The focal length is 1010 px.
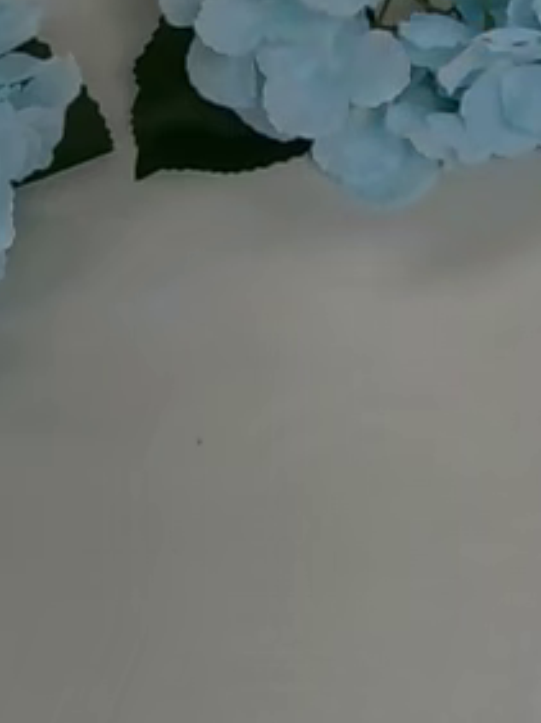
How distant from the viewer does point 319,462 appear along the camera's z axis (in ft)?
1.138

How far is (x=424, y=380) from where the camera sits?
1.161ft

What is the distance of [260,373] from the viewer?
354 millimetres

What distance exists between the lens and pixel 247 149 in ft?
1.220

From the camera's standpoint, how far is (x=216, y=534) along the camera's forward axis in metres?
0.340

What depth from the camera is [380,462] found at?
347 millimetres

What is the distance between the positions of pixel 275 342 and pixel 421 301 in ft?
0.176

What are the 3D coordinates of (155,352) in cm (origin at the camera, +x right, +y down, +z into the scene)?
(-4.1, -0.3, 35.6)

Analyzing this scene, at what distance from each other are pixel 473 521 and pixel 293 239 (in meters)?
0.116

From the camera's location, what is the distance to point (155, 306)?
0.360m

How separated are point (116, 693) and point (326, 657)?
6.9 cm

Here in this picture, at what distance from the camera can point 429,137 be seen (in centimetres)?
33.0

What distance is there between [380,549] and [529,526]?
4.9cm

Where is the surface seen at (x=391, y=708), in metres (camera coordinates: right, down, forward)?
(0.037, 0.109, 0.328)
